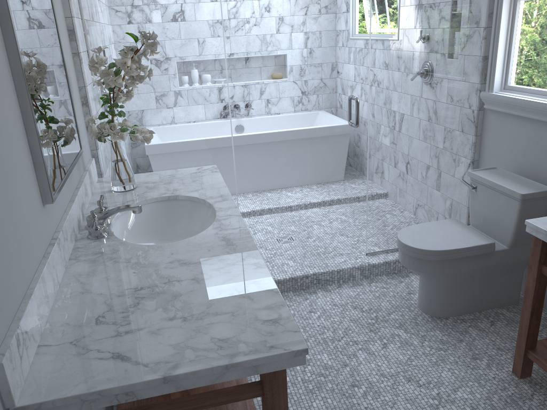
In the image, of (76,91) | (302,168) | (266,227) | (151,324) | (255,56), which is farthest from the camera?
(255,56)

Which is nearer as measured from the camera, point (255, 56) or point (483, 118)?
point (483, 118)

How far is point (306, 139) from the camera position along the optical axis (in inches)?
229

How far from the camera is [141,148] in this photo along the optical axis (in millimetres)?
6492

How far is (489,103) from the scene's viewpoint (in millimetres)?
2843

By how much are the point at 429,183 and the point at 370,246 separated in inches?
45.8

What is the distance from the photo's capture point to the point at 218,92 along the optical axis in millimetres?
6420

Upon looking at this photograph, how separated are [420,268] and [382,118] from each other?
376 centimetres

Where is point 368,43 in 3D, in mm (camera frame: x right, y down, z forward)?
(1252, -2121, 6218)

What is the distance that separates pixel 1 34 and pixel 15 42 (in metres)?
0.04

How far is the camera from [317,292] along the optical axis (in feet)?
9.68

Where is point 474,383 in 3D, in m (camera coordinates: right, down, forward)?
(0.91, 0.81, 2.15)

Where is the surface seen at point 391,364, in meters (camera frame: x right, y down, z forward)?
(0.57, 0.78, 2.30)

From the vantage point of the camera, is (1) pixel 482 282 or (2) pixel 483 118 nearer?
(1) pixel 482 282

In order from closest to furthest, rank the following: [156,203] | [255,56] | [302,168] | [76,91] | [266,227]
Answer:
[156,203]
[76,91]
[266,227]
[302,168]
[255,56]

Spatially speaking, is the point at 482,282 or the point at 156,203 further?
the point at 482,282

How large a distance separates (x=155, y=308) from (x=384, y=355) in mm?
1477

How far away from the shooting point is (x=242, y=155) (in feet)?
18.6

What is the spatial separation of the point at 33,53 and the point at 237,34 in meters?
5.41

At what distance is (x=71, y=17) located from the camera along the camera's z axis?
2.26m

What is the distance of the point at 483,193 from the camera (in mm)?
2648

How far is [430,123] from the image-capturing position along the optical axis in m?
5.51

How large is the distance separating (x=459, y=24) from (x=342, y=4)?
1794 millimetres
